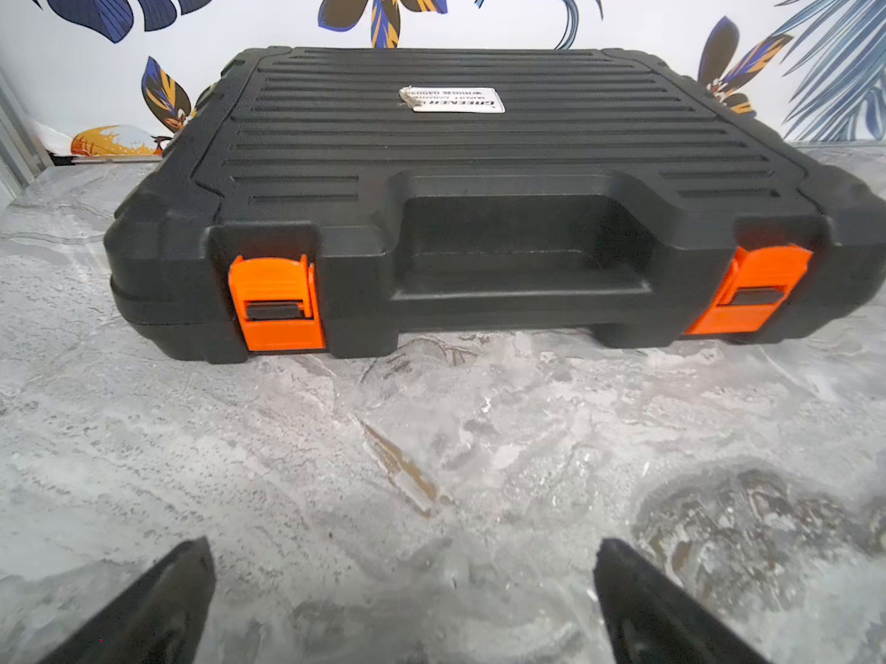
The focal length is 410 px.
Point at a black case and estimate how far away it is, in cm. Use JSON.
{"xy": [575, 209], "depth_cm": 20.4}
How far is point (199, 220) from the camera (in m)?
0.162
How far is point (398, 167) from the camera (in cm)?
19.6
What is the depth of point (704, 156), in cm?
21.4
